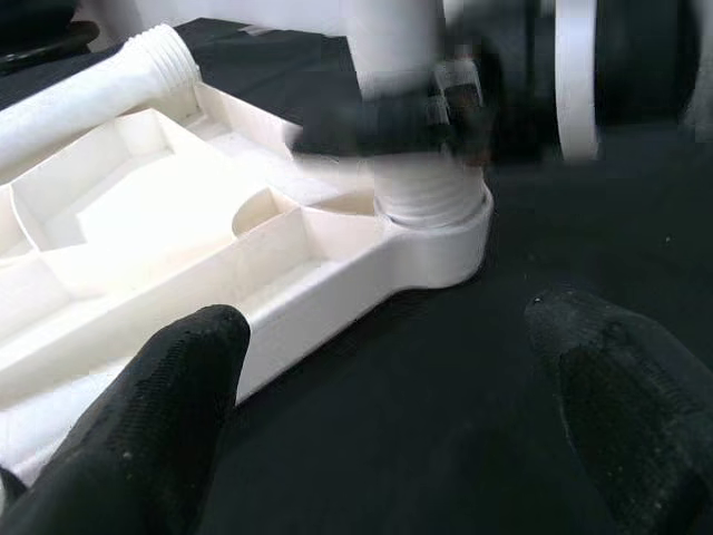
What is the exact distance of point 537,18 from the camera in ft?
0.417

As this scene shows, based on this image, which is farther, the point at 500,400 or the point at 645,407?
the point at 500,400

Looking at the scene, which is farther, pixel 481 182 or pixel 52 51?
pixel 52 51

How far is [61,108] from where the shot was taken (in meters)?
0.330

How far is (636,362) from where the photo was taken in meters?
0.065

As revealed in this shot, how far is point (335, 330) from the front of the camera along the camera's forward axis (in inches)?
8.03

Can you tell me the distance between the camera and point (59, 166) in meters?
0.310

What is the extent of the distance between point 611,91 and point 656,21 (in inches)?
0.72

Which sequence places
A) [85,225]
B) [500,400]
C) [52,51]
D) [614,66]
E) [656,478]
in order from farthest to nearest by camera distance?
[52,51], [85,225], [500,400], [614,66], [656,478]

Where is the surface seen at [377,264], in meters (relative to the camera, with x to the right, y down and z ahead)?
(0.008, 0.000, 0.201)

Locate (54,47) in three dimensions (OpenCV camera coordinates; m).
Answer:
(-0.523, -0.372, 0.775)

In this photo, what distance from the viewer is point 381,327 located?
204mm

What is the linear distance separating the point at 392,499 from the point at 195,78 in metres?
0.360

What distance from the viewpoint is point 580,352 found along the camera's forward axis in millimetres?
75

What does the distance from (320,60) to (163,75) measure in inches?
7.71

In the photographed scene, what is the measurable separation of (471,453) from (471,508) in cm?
1.9

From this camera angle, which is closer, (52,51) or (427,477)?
(427,477)

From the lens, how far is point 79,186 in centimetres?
31.7

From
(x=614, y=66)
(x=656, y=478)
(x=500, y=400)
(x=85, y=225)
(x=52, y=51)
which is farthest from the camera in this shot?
(x=52, y=51)

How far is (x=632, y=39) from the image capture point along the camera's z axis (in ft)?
0.389

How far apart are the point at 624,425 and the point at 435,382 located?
116 mm

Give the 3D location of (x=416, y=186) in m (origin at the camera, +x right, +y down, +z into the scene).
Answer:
(0.023, -0.032, 0.183)

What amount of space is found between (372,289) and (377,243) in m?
0.023
